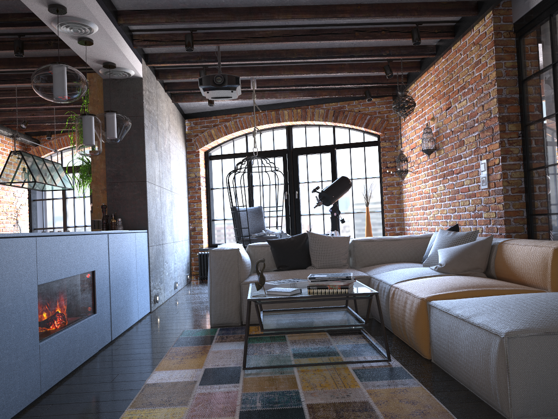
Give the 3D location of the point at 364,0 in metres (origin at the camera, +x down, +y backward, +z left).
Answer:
(-1.83, -4.17, -0.74)

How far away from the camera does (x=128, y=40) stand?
4.50m

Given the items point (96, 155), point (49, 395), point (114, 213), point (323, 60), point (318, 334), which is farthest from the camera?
point (323, 60)

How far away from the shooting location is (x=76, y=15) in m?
3.51

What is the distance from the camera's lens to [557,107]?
3.61 metres

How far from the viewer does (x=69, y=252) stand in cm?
290

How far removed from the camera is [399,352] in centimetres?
300

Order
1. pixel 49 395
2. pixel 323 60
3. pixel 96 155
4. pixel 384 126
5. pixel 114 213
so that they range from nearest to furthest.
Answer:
1. pixel 49 395
2. pixel 96 155
3. pixel 114 213
4. pixel 323 60
5. pixel 384 126

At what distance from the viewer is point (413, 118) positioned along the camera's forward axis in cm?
630

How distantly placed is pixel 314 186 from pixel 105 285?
42214mm

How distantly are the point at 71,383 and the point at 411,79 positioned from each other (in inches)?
205

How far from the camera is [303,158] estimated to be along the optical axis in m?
45.6

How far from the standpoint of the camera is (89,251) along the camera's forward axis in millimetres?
3232

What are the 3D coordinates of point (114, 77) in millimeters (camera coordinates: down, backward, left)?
(-1358, -4870, 1656)

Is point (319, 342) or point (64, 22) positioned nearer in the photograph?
point (319, 342)

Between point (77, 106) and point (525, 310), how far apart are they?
6.76 metres

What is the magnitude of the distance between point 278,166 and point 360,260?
135ft

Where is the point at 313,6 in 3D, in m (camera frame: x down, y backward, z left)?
(-1.79, -4.21, -0.30)

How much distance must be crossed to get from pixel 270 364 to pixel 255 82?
4.27 meters

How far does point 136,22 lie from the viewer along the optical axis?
4.14 metres

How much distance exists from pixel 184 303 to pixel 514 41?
4162 millimetres

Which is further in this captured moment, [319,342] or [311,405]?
[319,342]

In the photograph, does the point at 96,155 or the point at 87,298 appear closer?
the point at 87,298
